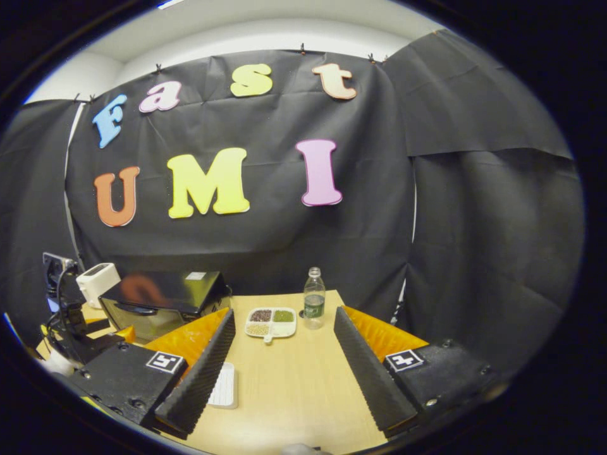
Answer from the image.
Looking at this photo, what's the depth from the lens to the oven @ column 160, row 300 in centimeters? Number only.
36.1
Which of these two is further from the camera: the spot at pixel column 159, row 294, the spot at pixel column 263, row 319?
spot at pixel column 263, row 319
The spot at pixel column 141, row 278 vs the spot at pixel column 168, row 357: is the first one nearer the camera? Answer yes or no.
no
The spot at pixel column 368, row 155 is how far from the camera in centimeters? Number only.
75.3
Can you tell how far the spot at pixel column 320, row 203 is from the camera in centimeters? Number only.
74.9
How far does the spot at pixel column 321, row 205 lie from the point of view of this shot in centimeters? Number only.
75.4
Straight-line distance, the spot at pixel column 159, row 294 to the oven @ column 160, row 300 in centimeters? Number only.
3.4
